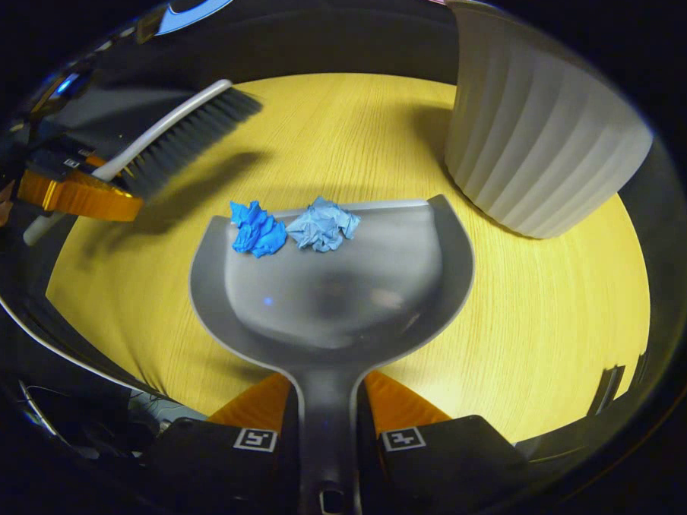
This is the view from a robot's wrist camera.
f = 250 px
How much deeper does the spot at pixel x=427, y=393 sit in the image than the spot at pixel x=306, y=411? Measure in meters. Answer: 0.048
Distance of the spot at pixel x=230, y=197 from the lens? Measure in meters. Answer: 0.216
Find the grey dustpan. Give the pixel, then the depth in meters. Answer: x=333, y=303, 0.160 m
